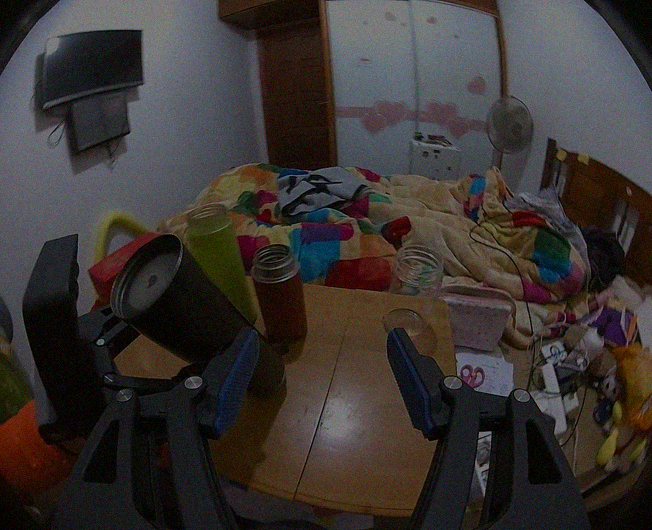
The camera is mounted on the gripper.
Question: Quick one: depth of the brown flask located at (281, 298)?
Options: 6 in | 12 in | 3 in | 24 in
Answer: 12 in

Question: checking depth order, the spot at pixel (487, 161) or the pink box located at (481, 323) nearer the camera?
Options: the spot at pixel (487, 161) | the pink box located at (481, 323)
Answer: the pink box located at (481, 323)

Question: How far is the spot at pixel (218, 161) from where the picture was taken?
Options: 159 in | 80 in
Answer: 80 in

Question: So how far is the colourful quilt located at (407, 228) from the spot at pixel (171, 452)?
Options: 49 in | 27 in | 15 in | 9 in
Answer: 27 in

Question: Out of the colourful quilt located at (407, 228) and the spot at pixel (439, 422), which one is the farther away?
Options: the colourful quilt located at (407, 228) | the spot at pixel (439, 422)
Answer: the colourful quilt located at (407, 228)

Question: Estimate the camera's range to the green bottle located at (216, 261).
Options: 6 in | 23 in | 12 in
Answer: 12 in

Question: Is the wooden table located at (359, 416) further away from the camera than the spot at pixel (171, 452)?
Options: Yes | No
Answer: Yes

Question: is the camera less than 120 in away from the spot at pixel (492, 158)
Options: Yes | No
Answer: Yes

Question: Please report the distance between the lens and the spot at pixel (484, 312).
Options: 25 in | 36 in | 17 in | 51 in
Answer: 17 in

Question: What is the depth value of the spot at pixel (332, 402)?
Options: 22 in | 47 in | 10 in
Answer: 10 in

